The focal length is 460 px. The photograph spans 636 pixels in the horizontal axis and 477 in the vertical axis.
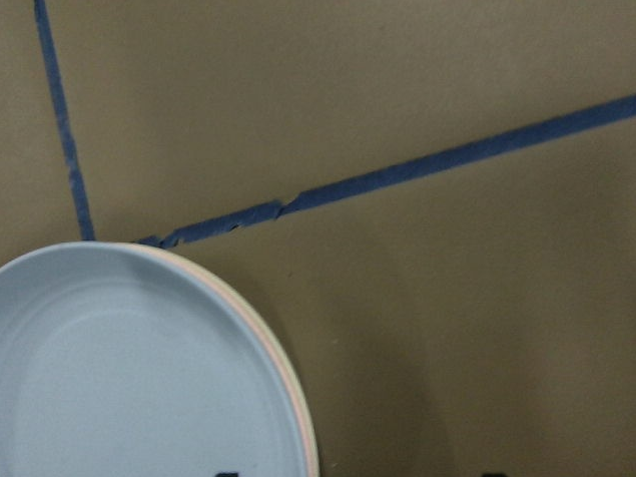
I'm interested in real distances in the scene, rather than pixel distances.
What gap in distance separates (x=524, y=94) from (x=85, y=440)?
306 millimetres

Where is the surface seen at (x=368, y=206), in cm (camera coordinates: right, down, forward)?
(2.7, -1.7, 24.5)

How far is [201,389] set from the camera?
0.834 feet

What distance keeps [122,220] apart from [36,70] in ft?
0.397

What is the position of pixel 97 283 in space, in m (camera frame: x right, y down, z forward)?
(-0.125, 0.025, 0.262)

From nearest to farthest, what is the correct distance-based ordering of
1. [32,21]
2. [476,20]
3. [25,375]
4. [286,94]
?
[476,20], [286,94], [25,375], [32,21]

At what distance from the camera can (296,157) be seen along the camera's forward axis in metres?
0.256

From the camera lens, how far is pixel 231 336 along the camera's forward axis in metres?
0.241

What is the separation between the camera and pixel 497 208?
229mm

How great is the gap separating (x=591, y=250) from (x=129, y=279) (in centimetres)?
23.6

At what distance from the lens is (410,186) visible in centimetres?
24.0

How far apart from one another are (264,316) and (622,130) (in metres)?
0.200

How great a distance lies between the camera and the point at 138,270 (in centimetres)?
24.7

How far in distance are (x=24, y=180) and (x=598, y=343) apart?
0.348 metres

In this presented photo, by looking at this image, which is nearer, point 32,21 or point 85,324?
point 85,324

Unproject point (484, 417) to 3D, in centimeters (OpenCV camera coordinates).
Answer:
(8.2, 8.9, 23.0)

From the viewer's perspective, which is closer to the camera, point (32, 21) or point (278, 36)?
point (278, 36)

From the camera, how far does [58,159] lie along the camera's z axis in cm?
29.8

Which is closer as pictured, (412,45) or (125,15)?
(412,45)

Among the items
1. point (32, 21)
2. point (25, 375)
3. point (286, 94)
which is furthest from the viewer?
point (32, 21)

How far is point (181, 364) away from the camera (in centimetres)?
25.7

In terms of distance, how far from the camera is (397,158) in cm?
24.1

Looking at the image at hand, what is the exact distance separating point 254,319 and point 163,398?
3.29 inches
